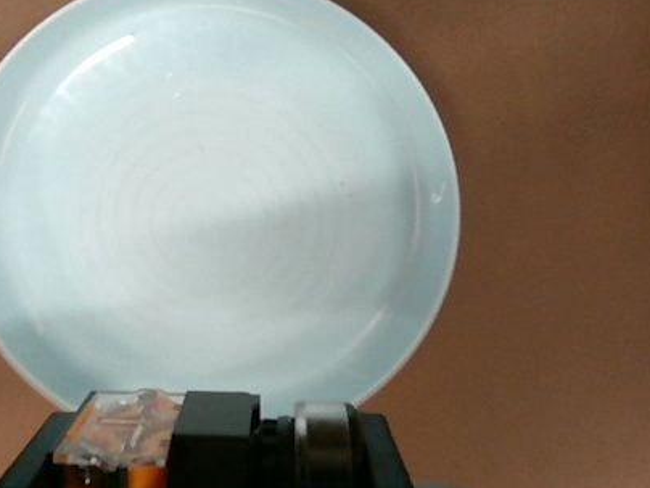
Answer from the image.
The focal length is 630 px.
closest to lens, point (78, 483) or the blue plate seen at (200, 187) = point (78, 483)
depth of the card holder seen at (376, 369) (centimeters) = no card holder in view
point (327, 297) distance from lens (centimeters) = 25.5
distance from camera to point (394, 223) (centimeters) = 24.5
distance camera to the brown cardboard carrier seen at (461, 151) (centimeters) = no brown cardboard carrier in view
